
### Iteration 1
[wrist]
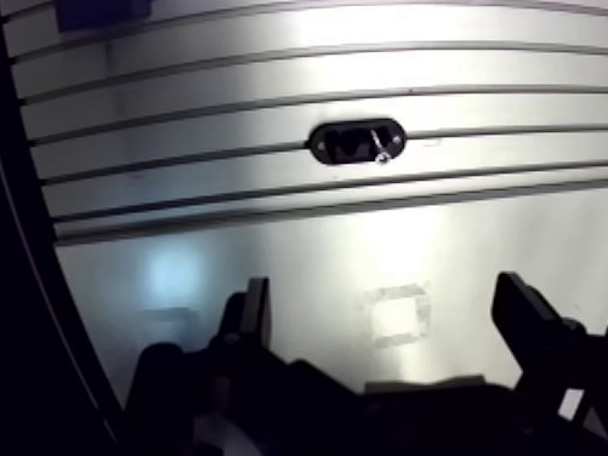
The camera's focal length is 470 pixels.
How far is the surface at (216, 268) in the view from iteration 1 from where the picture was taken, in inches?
21.5 inches

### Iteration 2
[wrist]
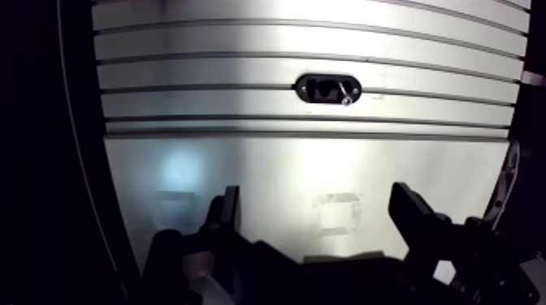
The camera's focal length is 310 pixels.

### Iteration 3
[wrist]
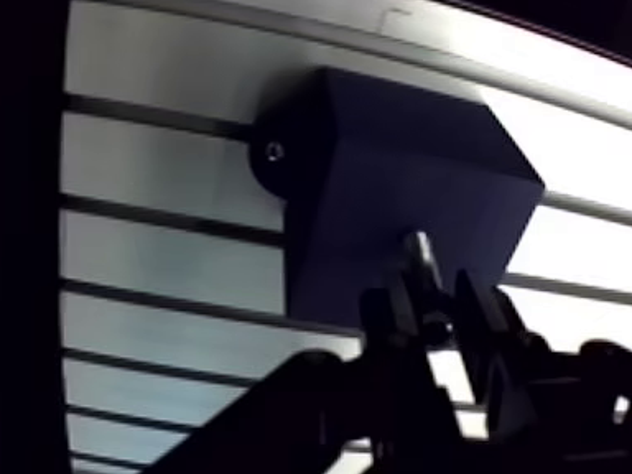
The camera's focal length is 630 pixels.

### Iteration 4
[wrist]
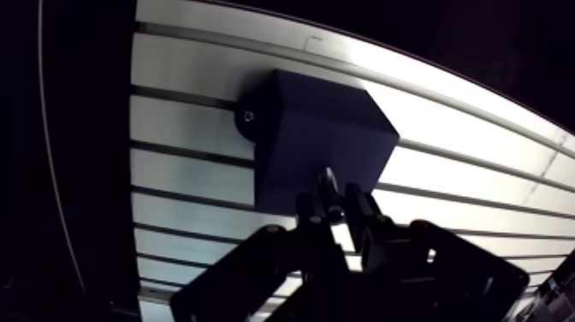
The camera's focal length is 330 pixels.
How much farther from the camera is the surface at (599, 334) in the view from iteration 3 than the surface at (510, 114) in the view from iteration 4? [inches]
3.3 inches
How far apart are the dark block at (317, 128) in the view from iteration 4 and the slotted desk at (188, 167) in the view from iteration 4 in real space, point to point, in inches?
5.4 inches
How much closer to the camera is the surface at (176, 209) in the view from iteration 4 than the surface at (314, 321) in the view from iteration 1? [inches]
11.3 inches
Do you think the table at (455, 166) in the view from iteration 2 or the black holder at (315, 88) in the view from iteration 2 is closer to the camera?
the black holder
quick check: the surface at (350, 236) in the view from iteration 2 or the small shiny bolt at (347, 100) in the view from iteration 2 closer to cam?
the small shiny bolt at (347, 100) in the view from iteration 2
